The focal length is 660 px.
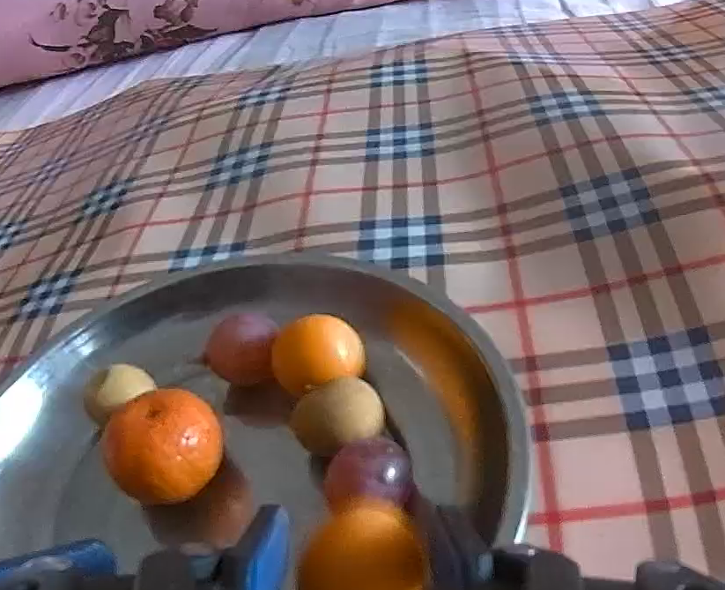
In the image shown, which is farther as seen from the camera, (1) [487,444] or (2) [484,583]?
(1) [487,444]

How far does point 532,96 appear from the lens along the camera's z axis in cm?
38.3

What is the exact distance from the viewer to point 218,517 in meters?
0.215

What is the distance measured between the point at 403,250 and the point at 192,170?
7.11 inches

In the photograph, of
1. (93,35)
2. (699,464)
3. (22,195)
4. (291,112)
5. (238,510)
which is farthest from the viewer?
(93,35)

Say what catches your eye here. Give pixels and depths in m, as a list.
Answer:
- blurred orange (361, 571): 0.122 m
- large mandarin (162, 444): 0.206 m
- round steel plate (13, 444): 0.238 m

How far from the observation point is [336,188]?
0.358 meters

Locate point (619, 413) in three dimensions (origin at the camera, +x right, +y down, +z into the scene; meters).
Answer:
(0.090, 0.040, 0.215)

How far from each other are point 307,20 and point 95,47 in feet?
0.899

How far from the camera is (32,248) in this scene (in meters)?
0.408

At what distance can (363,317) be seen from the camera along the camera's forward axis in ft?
0.850

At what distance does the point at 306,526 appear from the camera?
206mm

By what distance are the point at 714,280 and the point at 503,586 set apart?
0.197 m

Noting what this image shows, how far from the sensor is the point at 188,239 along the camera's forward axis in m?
0.353

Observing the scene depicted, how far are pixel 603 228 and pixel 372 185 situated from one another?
0.130 meters

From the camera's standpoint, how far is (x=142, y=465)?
0.205 metres

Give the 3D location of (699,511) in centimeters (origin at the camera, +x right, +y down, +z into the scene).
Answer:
(10.6, 6.5, 17.9)

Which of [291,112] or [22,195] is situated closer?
[291,112]
